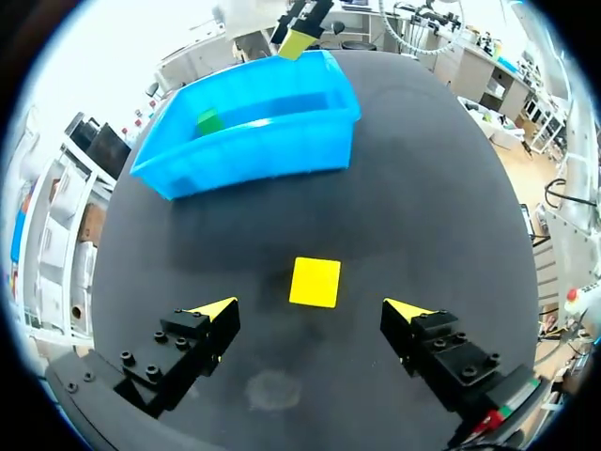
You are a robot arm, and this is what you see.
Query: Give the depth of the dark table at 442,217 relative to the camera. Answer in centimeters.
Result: Roughly 16.2 cm from the viewpoint.
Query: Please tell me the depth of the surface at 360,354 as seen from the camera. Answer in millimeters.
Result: About 128 mm.
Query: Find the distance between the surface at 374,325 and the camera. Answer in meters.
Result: The surface at 374,325 sits about 0.136 m away.
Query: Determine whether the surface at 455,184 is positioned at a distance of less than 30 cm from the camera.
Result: yes
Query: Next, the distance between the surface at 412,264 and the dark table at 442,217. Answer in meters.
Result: Roughly 0.061 m in a straight line.
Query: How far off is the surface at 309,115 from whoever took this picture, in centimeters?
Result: Estimated at 12.3 cm.
